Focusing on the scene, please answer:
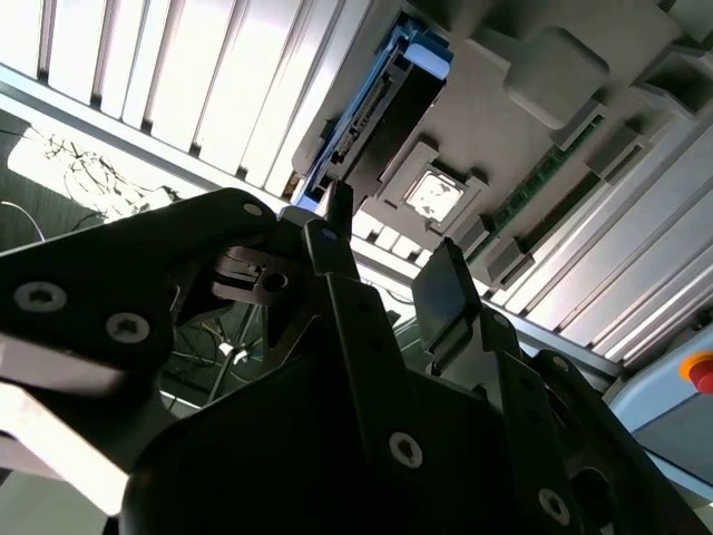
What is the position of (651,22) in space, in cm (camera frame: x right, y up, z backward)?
(18.5, 15.2, -27.3)

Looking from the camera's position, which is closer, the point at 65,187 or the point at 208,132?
the point at 208,132

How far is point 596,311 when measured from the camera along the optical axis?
1.319 ft

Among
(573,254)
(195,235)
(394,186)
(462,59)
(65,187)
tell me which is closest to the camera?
(195,235)

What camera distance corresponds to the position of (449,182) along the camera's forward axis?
12.82 inches

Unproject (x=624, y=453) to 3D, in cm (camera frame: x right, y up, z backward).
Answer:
(6.1, -4.2, -9.8)

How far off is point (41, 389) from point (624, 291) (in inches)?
16.97

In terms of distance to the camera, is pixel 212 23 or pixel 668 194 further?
pixel 668 194

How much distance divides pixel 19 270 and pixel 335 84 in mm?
279

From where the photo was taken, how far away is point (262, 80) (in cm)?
31.5

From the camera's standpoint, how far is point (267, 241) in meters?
0.111

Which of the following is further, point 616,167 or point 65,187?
point 65,187

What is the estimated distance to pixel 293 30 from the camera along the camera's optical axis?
11.65 inches

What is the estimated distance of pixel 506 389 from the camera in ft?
0.296

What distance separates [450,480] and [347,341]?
28mm

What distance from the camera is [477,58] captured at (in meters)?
0.289

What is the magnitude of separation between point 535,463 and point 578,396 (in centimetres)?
4.3

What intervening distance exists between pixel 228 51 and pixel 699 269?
0.414m

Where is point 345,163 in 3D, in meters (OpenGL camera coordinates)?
(-0.004, 0.042, -0.182)

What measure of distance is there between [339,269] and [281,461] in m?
0.050

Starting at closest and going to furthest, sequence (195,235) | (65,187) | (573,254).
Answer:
(195,235) < (573,254) < (65,187)

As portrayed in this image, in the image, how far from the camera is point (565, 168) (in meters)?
0.322

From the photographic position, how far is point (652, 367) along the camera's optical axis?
15.52 inches
